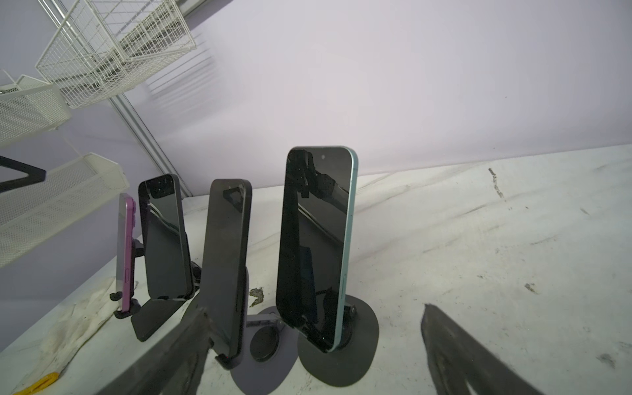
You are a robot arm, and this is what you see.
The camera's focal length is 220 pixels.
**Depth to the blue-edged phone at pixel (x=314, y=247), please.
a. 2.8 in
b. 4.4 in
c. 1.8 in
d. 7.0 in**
d. 7.0 in

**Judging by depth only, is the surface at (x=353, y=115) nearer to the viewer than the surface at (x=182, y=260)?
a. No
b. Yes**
a. No

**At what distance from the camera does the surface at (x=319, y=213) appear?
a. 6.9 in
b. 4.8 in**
a. 6.9 in

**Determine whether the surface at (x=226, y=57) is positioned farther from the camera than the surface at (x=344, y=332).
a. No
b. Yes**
b. Yes

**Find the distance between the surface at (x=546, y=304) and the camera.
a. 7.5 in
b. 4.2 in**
a. 7.5 in

